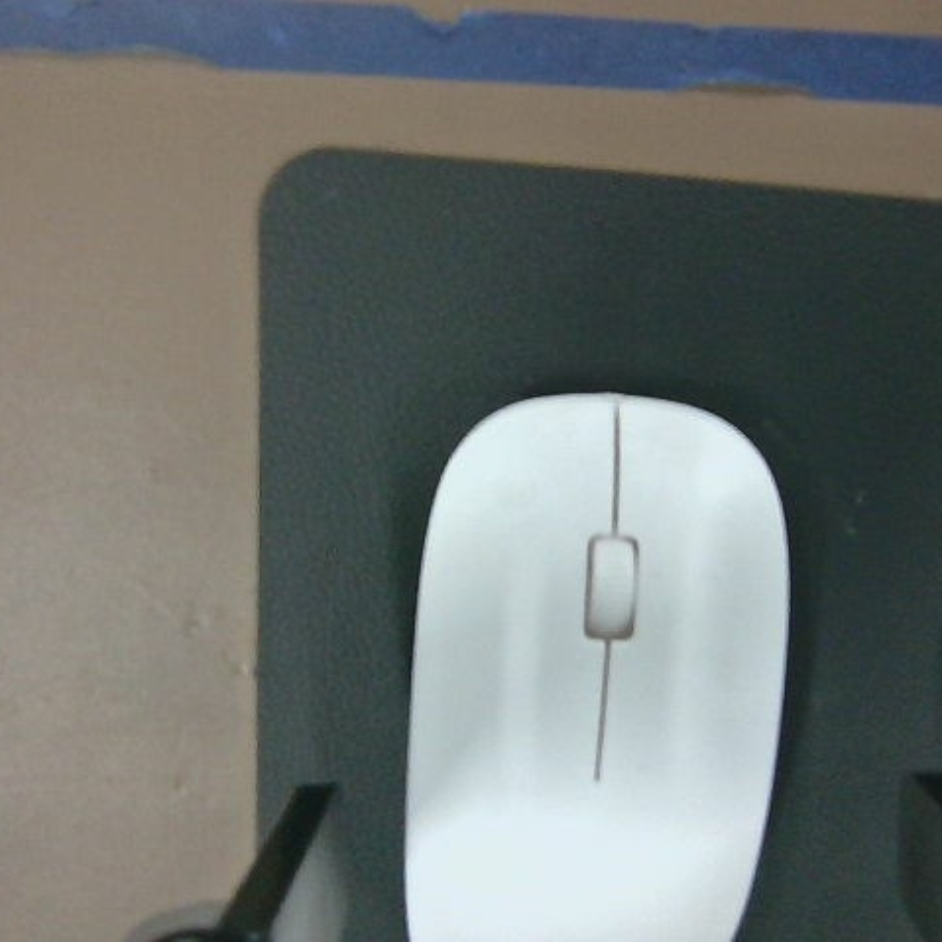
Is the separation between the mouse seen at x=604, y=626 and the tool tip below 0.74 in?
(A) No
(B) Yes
A
